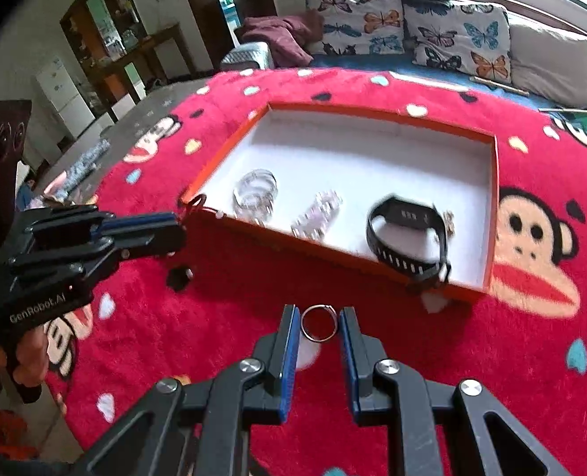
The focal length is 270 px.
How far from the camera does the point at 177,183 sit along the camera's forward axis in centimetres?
34.5

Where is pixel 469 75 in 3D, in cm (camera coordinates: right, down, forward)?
(83.9, -81.4, 95.6)

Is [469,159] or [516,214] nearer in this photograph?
[516,214]

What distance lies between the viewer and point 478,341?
0.155 m

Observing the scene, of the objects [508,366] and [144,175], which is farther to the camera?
[144,175]

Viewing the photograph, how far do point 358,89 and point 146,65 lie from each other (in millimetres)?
3305

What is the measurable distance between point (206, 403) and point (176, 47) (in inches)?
122.08

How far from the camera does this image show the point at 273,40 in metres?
1.124

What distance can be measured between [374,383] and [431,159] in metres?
0.254

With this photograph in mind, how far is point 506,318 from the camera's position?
0.156 meters

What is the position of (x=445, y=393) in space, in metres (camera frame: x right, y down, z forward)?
(0.045, 0.048, 0.064)

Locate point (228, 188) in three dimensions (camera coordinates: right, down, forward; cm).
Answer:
(-7.6, -5.7, 30.7)

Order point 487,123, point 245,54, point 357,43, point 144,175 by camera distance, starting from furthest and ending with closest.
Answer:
point 357,43, point 245,54, point 144,175, point 487,123

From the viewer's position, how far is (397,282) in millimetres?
198

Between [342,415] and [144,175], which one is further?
[144,175]

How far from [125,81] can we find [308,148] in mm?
2418

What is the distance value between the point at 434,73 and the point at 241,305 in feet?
4.409

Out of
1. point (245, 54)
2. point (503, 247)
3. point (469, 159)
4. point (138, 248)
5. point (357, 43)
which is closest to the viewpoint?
point (138, 248)

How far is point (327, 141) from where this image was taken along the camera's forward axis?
0.309 meters

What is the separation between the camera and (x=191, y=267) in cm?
25.9

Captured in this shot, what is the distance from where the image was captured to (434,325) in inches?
6.77

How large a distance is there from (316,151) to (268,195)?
0.079 meters

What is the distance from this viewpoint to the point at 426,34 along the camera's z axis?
101.6cm
